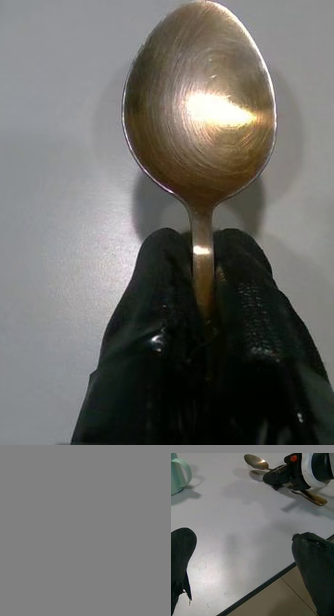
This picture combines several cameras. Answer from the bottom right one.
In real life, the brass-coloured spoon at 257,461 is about 6 cm long.
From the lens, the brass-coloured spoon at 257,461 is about 34 cm away.
